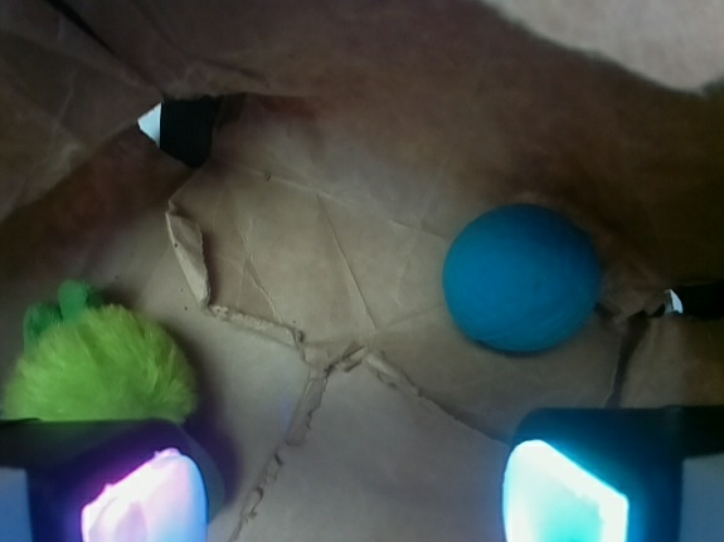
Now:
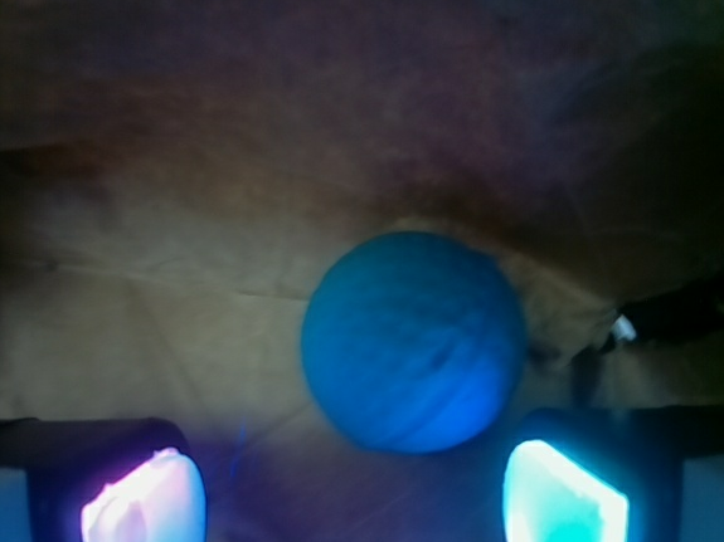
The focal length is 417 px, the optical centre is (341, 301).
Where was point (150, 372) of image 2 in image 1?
[330, 264]
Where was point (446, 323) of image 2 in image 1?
[550, 267]
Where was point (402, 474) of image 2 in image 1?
[488, 366]
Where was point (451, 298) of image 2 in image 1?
[557, 253]
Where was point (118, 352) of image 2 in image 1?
[310, 246]
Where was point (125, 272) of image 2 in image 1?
[319, 191]
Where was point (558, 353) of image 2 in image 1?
[619, 312]
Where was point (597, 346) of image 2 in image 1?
[649, 312]
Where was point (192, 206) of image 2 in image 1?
[376, 153]
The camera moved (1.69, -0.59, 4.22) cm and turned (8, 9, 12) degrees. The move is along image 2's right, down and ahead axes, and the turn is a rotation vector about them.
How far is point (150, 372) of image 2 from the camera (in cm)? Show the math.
Match in image 1: (330, 264)
Lens distortion: small
Corrected for the turn = (330, 264) rotated by (-8, -9, -12) degrees = (263, 332)
Parallax in x = 263 - 150 = 113 px
Pixels from centre = 263 - 341 = -78 px
Depth = (focal length · move right - pixels from centre · move ahead) / parallax = (417 · 1.69 - (-78) · 4.22) / 113 = (704.73 - (-329.16)) / 113 = 1033.89 / 113 = 9.1 cm
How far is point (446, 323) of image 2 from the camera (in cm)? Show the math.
Match in image 1: (550, 267)
Lens distortion: small
Corrected for the turn = (550, 267) rotated by (-8, -9, -12) degrees = (468, 292)
Parallax in y = 292 - 323 = -31 px
Pixels from centre = 292 - 301 = -9 px
Depth = (focal length · move down - pixels from centre · move ahead) / parallax = (417 · (-0.59) - (-9) · 4.22) / (-31) = (-246.03 - (-37.98)) / (-31) = -208.05 / (-31) = 6.7 cm
